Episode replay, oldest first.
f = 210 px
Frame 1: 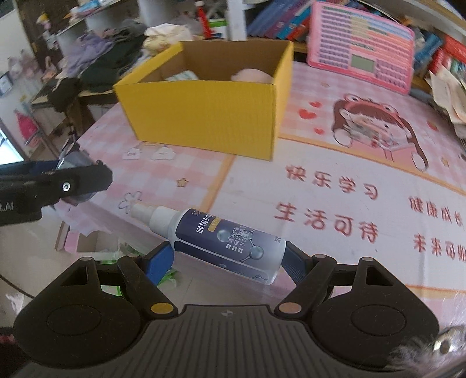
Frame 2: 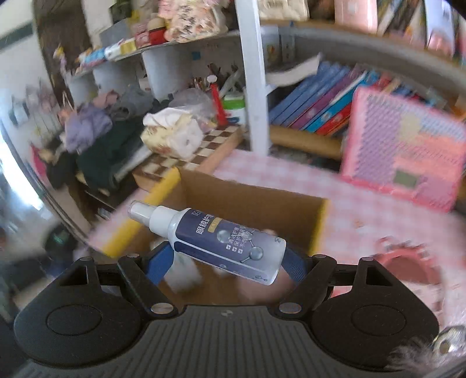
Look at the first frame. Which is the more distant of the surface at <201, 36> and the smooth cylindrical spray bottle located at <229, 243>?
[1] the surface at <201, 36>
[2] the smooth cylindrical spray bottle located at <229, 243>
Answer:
1
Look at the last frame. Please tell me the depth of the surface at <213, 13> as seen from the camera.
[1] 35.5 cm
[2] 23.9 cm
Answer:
1
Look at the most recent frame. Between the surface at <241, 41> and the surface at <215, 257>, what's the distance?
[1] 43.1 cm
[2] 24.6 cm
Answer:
1
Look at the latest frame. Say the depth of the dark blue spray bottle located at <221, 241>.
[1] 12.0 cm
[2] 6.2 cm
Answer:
1
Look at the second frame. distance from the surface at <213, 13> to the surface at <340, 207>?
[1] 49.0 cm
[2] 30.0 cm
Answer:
1
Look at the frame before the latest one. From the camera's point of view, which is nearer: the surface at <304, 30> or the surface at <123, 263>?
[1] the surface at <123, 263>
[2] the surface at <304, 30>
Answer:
1
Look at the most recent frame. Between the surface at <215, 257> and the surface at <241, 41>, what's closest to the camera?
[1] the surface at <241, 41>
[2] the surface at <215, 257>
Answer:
2
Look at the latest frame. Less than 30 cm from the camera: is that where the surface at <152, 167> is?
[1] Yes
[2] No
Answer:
2
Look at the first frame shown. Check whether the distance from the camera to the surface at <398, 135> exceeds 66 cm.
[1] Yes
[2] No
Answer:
2
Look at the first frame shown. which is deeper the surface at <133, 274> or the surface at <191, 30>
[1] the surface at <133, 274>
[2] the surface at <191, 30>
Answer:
2
